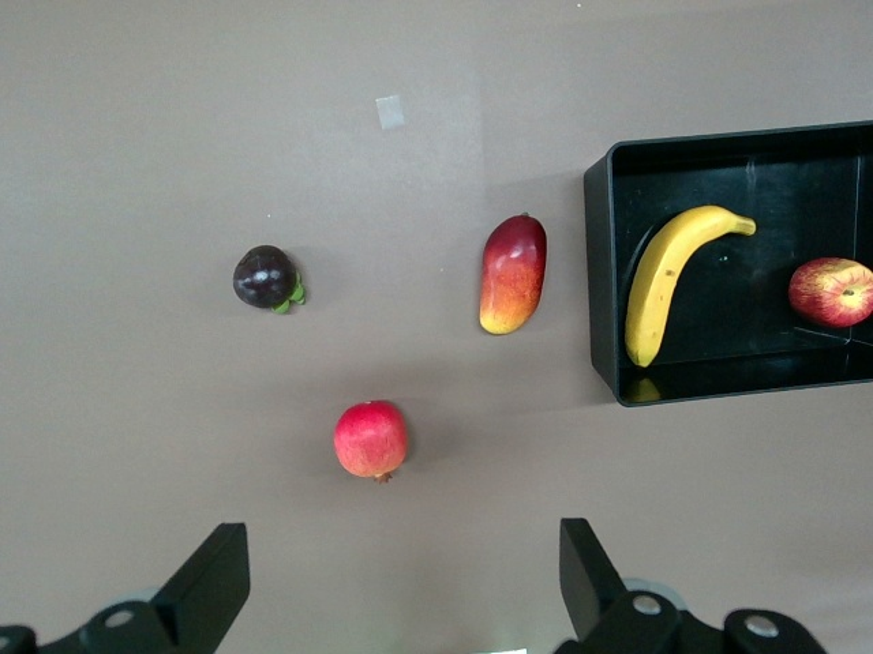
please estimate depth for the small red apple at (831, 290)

I'd estimate 20.6 inches.

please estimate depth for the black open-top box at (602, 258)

I'd estimate 20.0 inches.

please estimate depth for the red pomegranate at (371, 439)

I'd estimate 20.6 inches.

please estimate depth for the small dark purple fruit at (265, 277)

I'd estimate 19.7 inches.

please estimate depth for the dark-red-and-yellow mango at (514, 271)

I'd estimate 20.2 inches.

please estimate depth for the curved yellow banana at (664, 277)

I'd estimate 21.1 inches.

